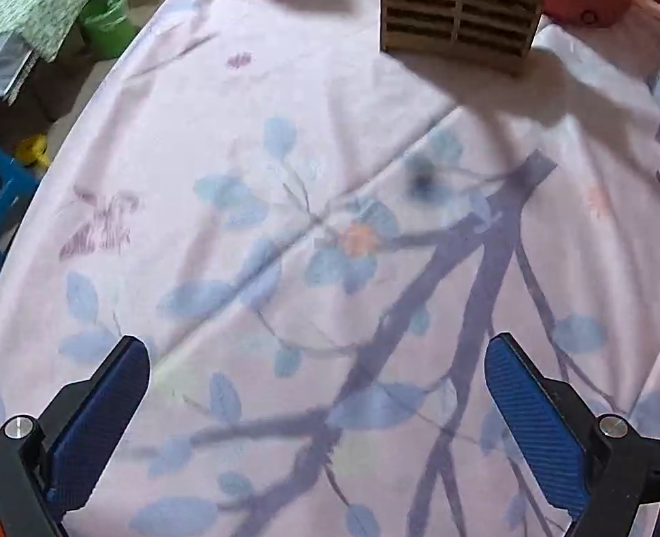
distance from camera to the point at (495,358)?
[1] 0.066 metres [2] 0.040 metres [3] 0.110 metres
3

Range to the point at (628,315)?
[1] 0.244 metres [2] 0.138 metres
1

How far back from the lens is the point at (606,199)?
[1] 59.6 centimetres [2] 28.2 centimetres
2

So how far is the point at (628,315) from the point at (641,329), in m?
0.016 metres

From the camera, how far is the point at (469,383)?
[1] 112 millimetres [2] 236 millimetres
2

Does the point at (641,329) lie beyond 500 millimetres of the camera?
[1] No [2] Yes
1

